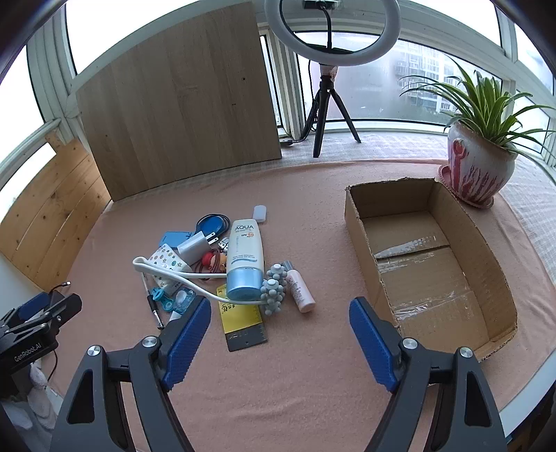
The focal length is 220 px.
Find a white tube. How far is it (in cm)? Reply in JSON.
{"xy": [244, 259], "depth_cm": 25.4}
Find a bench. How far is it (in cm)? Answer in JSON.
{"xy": [313, 400], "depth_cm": 17.5}
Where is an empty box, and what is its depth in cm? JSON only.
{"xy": [431, 271], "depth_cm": 23.6}
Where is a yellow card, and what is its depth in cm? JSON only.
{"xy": [242, 322], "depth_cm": 24.5}
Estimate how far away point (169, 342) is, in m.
0.068
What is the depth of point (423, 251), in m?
0.258
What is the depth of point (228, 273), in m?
0.246
